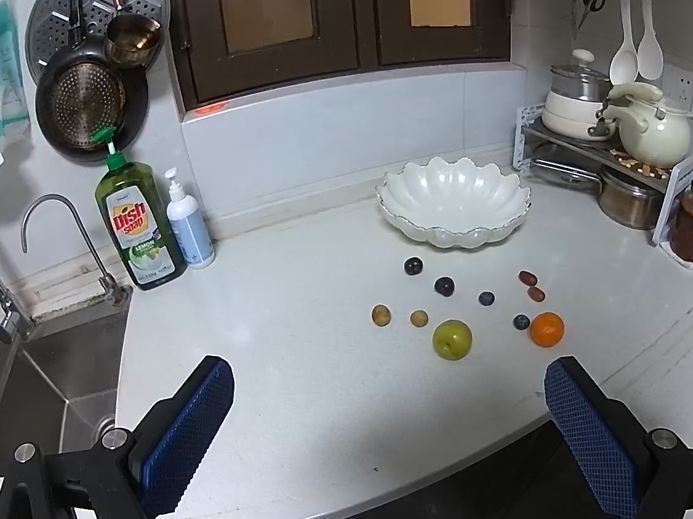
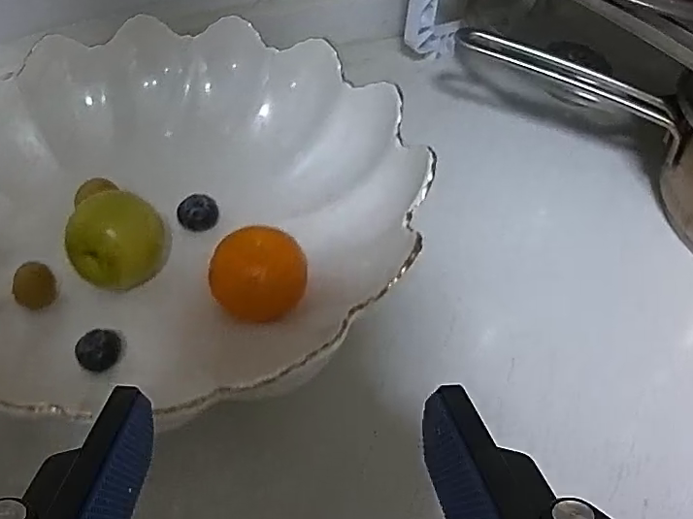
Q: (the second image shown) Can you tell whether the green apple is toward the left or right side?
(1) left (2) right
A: (1)
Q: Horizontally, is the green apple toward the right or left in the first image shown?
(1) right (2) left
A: (1)
